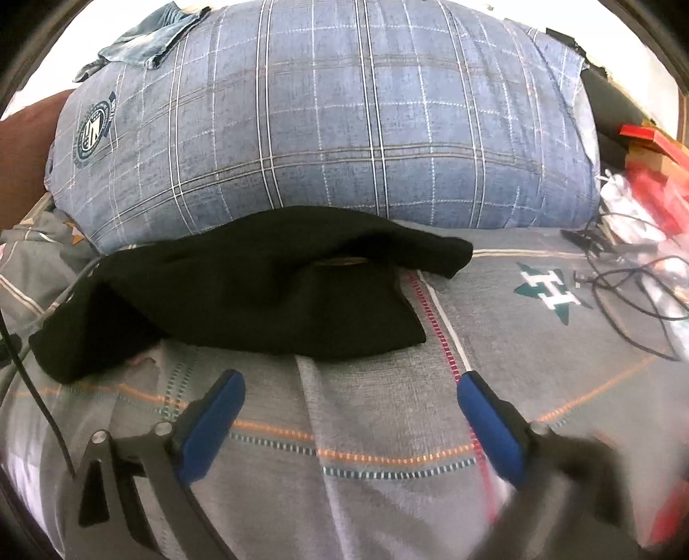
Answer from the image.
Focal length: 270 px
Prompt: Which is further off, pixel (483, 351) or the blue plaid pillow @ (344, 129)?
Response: The blue plaid pillow @ (344, 129)

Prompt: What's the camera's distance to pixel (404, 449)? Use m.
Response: About 0.135 m

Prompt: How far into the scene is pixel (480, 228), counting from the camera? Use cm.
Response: About 39.7 cm

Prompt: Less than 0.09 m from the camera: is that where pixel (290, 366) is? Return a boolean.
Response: False

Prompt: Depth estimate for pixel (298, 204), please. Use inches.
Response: About 14.6 in

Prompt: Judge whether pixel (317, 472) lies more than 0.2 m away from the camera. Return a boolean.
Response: False

